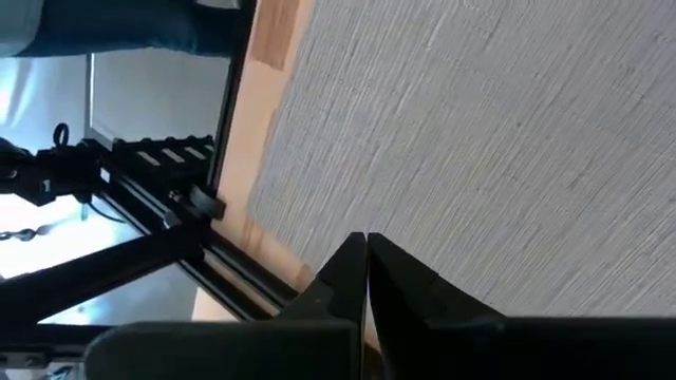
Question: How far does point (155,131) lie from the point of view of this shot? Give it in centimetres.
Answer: 156.0

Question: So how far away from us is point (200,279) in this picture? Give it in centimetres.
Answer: 43.3

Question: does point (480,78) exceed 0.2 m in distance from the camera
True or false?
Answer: true

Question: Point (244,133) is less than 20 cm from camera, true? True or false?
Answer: false

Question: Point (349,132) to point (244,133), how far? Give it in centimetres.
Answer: 12.7

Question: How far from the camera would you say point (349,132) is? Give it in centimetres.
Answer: 31.1

